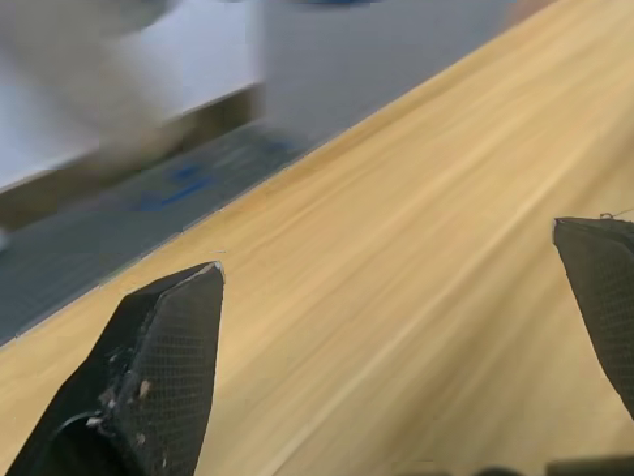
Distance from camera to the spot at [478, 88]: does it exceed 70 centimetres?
nope
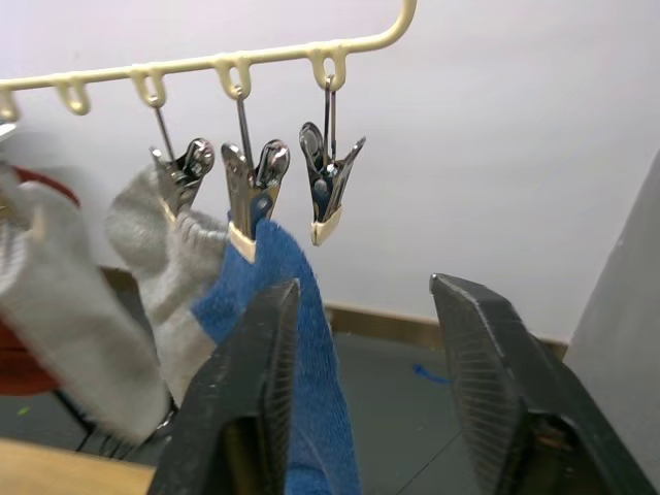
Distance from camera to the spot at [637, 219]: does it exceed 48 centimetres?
yep
